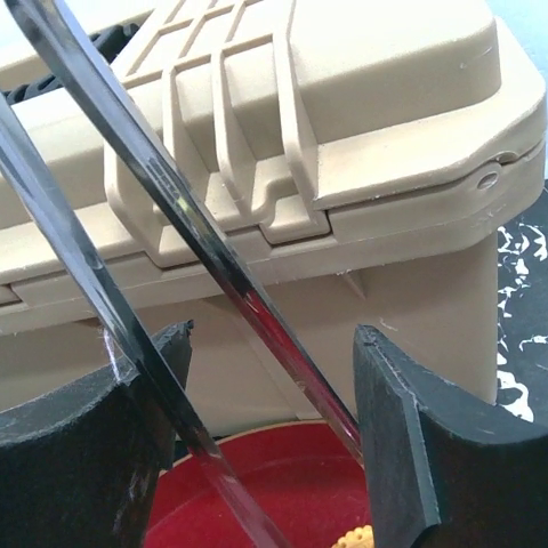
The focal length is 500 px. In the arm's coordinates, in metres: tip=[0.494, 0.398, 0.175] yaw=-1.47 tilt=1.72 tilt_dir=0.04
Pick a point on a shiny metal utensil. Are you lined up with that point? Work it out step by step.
Shiny metal utensil: pixel (51, 29)
Spot straight below the gripper: (384, 530)
Gap right in the picture: about 0.004 m
Gap up in the picture: about -0.020 m (measured parallel to the ground, though from here the point appears above the landing spot)
Picture right, in the arm's axes = (cos(yaw), sin(yaw)) = (cos(-1.47), sin(-1.47)) = (0.101, -0.995)
Picture up, in the arm's axes = (-sin(yaw), cos(yaw)) = (0.995, 0.101)
Move = gap right * picture right + gap up * picture up = 0.004 * (0.101, -0.995) + (-0.020) * (0.995, 0.101) = (-0.019, -0.006) m
Goal = tip + move = (0.494, 0.398) + (-0.019, -0.006) = (0.475, 0.392) m
Distance to move = sqrt((-0.019)^2 + (-0.006)^2) = 0.01992 m
Lined up (within 0.02 m)? 0.01992 < 0.02, so yes
